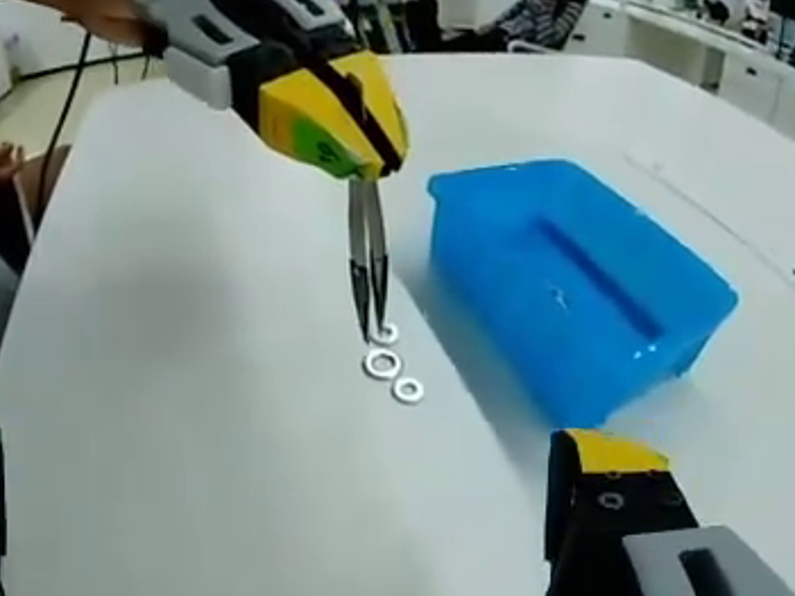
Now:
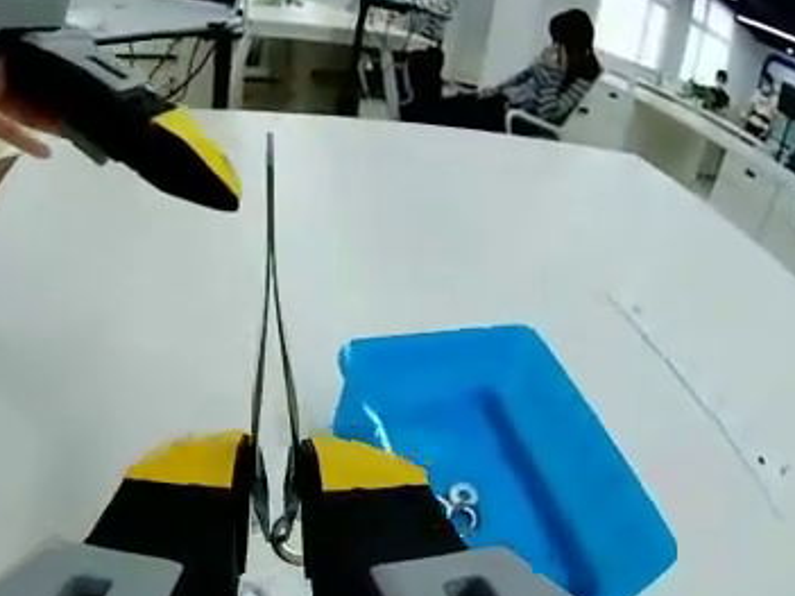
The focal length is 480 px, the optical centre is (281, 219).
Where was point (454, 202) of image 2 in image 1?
[480, 105]
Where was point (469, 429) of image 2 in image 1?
[541, 250]
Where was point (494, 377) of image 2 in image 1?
[547, 205]
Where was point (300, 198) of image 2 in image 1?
hidden
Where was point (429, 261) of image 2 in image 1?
[471, 146]
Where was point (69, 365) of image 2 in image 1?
[192, 256]
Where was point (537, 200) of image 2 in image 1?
[552, 97]
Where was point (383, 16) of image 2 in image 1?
out of view
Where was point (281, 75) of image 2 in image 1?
hidden
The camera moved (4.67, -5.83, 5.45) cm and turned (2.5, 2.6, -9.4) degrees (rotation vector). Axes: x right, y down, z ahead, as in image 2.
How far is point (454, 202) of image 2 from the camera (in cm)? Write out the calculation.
Match in image 1: (480, 105)
Lens distortion: too large to triangulate
Depth by eye ≈ 50.5 cm
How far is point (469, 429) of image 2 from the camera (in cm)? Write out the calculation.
Match in image 1: (541, 250)
Lens distortion: too large to triangulate
Depth by eye ≈ 23.8 cm
